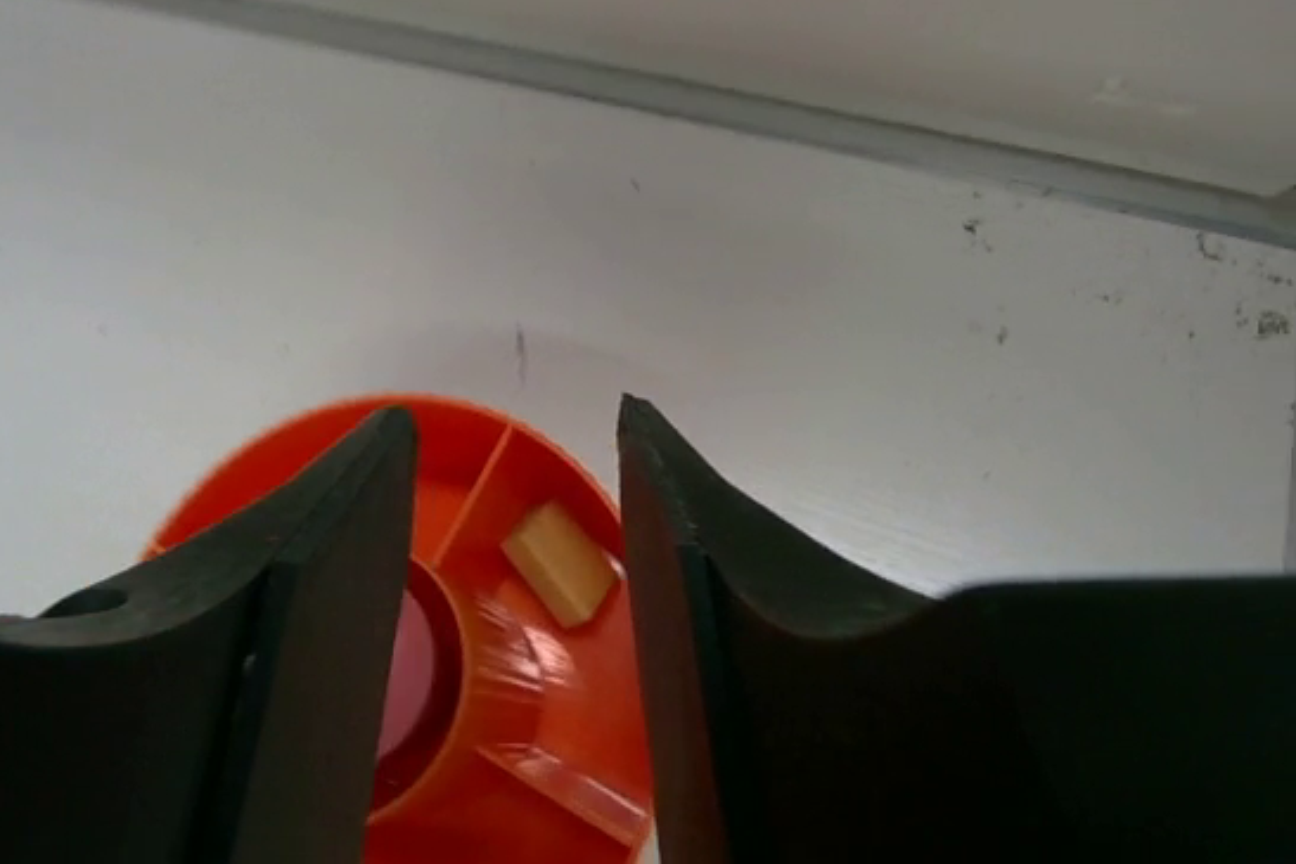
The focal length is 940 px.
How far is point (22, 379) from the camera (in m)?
0.39
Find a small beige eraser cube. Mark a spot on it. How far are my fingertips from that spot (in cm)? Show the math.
Where the fingertips would meet: at (517, 423), depth ~ 14.9 cm
Small beige eraser cube: at (562, 566), depth ~ 25.3 cm
Ahead = object depth - fingertip depth = 25.3 - 14.9 = 10.4 cm
Right of the fingertips ~ 0.9 cm
Down from the fingertips ~ 5.2 cm
Distance = sqrt(ahead**2 + right**2 + down**2) = sqrt(10.4**2 + 0.9**2 + 5.2**2) = 11.7 cm
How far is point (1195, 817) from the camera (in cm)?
2.9
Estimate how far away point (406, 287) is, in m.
0.38
